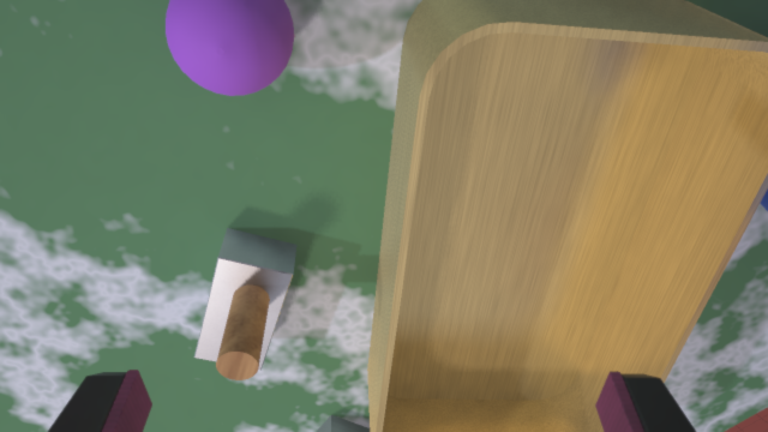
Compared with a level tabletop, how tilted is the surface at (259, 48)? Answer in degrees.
35 degrees
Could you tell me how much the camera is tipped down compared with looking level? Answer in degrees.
57 degrees
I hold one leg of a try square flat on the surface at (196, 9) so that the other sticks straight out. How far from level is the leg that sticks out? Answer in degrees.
51 degrees
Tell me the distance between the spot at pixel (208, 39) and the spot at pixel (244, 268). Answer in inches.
4 inches
